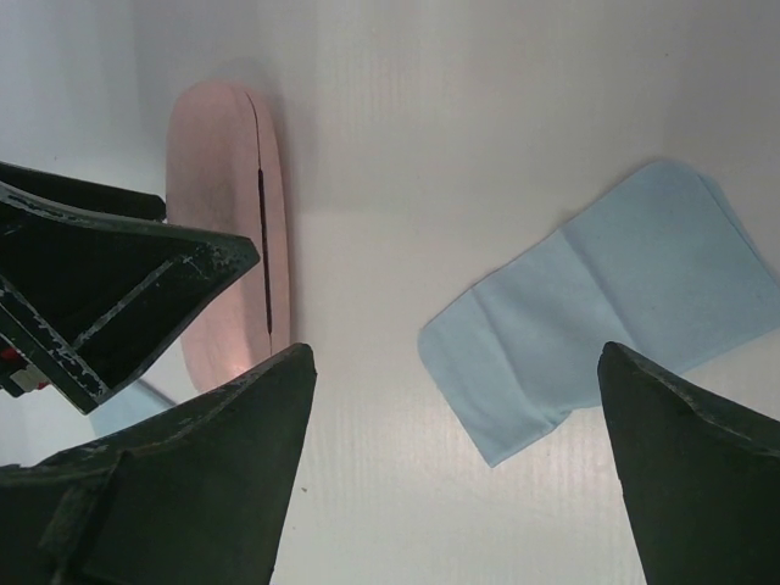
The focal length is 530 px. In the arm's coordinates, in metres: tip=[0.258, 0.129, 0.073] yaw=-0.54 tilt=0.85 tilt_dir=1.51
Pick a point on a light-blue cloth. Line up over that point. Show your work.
Light-blue cloth: pixel (646, 277)
Going straight down, the gripper lands at: (535, 312)
Gap right in the picture ≈ 0.041 m
Gap up in the picture ≈ 0.017 m
Picture right, in the arm's axes = (cos(yaw), sin(yaw)) = (cos(-0.54), sin(-0.54)) = (0.858, -0.514)
Picture up, in the arm's axes = (-sin(yaw), cos(yaw)) = (0.514, 0.858)
Move = gap right × picture right + gap up × picture up = 0.041 × (0.858, -0.514) + 0.017 × (0.514, 0.858) = (0.044, -0.006) m
New position = tip + move = (0.258, 0.129) + (0.044, -0.006) = (0.302, 0.123) m
Length of the move = √(0.044² + (-0.006)²) = 0.044 m
Already lined up (within 0.02 m)? 0.044 ≥ 0.02, so no
